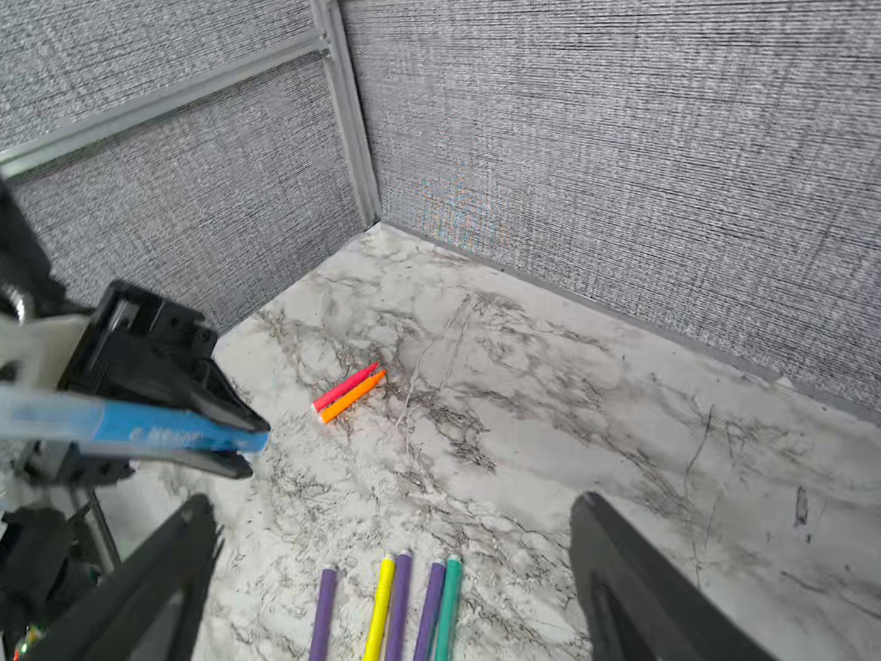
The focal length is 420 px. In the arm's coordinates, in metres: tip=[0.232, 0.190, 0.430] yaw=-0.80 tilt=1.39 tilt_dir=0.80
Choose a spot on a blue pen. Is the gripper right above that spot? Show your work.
Blue pen: pixel (175, 436)
Going straight down, the gripper lands: below the picture
Offset right in the picture ≈ -0.111 m
Offset up in the picture ≈ 0.067 m
Picture right, in the arm's axes = (cos(yaw), sin(yaw)) = (cos(-0.80), sin(-0.80)) = (0.697, -0.717)
Picture up, in the arm's axes = (-sin(yaw), cos(yaw)) = (0.717, 0.697)
Move = offset right · picture right + offset up · picture up = -0.111 · (0.697, -0.717) + 0.067 · (0.717, 0.697) = (-0.029, 0.126) m
New position = tip + move = (0.232, 0.190) + (-0.029, 0.126) = (0.203, 0.316) m
Distance to move = √((-0.029)² + 0.126²) = 0.129 m
Lined up (within 0.02 m)? 0.129 ≥ 0.02, so no
